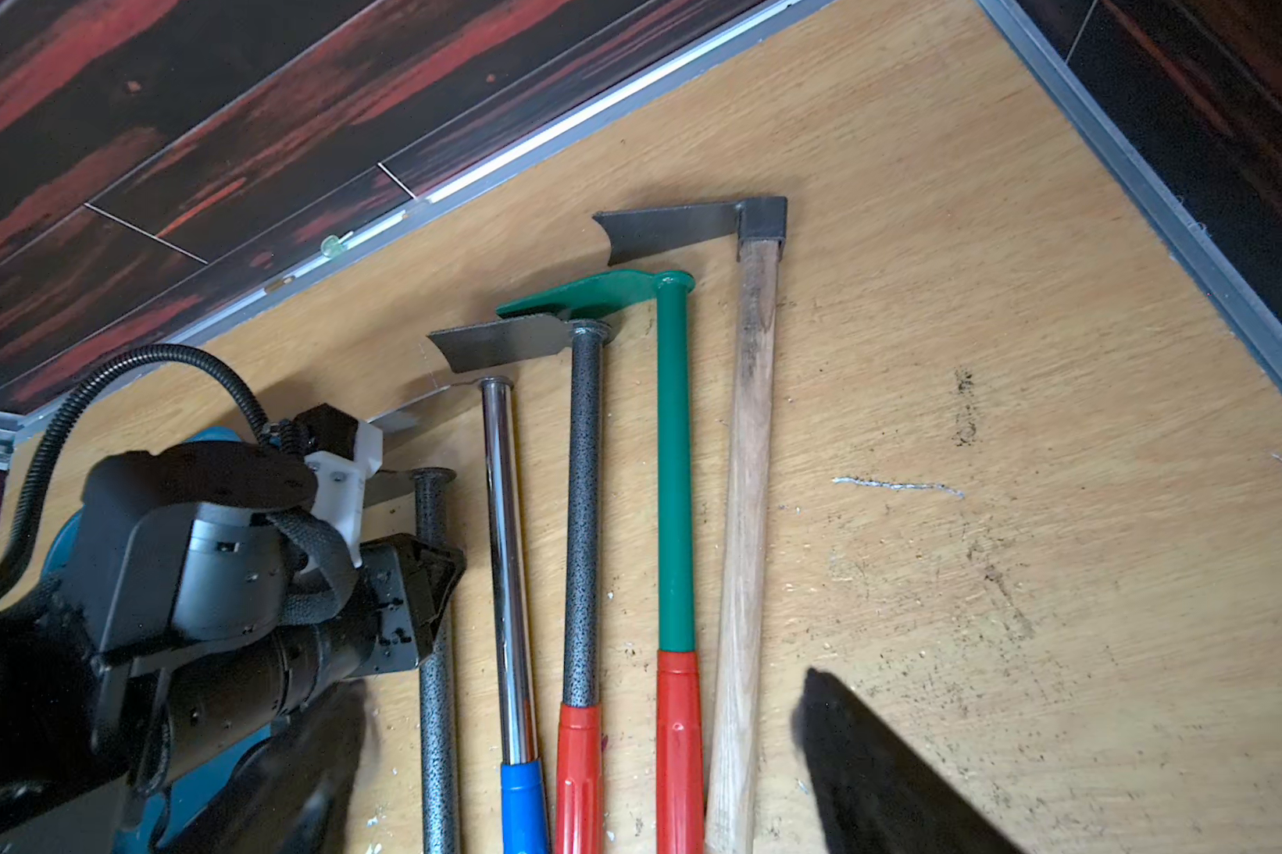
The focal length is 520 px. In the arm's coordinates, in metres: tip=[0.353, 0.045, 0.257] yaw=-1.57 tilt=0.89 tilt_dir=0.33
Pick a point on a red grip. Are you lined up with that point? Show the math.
Red grip: pixel (680, 734)
Spot straight below the gripper: (721, 649)
Error right in the image ≈ -0.025 m
Error up in the image ≈ -0.042 m
Image right, in the arm's axes = (cos(yaw), sin(yaw)) = (cos(-1.57), sin(-1.57)) = (0.001, -1.000)
Image up, in the arm's axes = (-sin(yaw), cos(yaw)) = (1.000, 0.001)
Move = error right · image right + error up · image up = -0.025 · (0.001, -1.000) + (-0.042) · (1.000, 0.001) = (-0.042, 0.025) m
New position = tip + move = (0.353, 0.045) + (-0.042, 0.025) = (0.311, 0.070) m
Length of the move = √((-0.042)² + 0.025²) = 0.049 m
Lined up (within 0.02 m)? 0.049 ≥ 0.02, so no
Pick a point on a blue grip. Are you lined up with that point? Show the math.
Blue grip: pixel (524, 806)
Spot straight below the gripper: (721, 649)
Error right in the image ≈ -0.120 m
Error up in the image ≈ -0.083 m
Image right, in the arm's axes = (cos(yaw), sin(yaw)) = (cos(-1.57), sin(-1.57)) = (0.001, -1.000)
Image up, in the arm's axes = (-sin(yaw), cos(yaw)) = (1.000, 0.001)
Move = error right · image right + error up · image up = -0.120 · (0.001, -1.000) + (-0.083) · (1.000, 0.001) = (-0.083, 0.120) m
New position = tip + move = (0.353, 0.045) + (-0.083, 0.120) = (0.270, 0.165) m
Length of the move = √((-0.083)² + 0.120²) = 0.146 m
Lined up (within 0.02 m)? 0.146 ≥ 0.02, so no
